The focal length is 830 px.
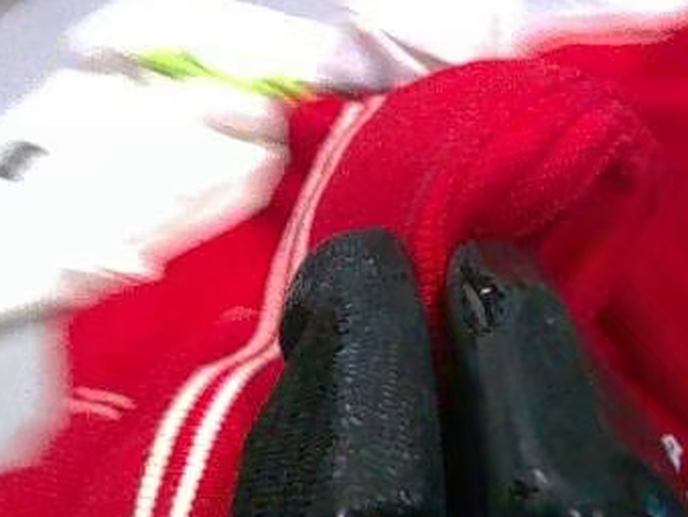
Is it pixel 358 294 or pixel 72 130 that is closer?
pixel 358 294

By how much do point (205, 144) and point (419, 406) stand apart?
34.2cm

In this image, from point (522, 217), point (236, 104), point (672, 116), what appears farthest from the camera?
point (236, 104)

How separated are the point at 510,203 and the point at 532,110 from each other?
1.6cm

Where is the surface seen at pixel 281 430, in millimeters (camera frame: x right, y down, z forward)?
(-5, 13, 64)

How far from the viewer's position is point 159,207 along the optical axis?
0.375 m

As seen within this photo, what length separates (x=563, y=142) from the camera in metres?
0.103

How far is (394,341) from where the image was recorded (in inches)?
2.73

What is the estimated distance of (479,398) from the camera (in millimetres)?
67

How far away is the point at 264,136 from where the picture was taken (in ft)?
1.260

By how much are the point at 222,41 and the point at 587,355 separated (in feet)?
1.404

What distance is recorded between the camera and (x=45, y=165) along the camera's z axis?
431 millimetres

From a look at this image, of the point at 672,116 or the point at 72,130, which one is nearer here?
the point at 672,116

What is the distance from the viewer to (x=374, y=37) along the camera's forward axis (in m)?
0.306

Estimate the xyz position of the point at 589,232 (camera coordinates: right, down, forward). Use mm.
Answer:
(32, -4, 108)

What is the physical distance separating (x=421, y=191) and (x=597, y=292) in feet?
0.117

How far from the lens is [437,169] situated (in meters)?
0.098

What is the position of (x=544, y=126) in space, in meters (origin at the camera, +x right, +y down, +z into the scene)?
(0.026, -0.017, 0.103)

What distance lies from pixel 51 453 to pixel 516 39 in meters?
0.214

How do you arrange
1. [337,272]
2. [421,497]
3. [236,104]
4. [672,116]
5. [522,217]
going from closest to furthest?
[421,497] < [337,272] < [522,217] < [672,116] < [236,104]

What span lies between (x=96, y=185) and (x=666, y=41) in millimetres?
285

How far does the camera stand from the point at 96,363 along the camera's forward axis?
314 mm

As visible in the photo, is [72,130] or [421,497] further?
[72,130]
